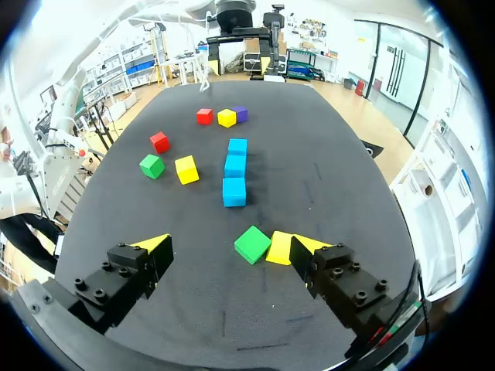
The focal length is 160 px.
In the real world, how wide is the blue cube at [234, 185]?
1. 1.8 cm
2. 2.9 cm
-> 2
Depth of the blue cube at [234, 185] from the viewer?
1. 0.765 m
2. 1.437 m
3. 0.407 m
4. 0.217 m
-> 4
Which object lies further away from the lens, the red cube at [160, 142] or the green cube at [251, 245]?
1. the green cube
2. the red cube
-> 2
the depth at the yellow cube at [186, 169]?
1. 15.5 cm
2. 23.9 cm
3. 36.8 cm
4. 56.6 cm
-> 2
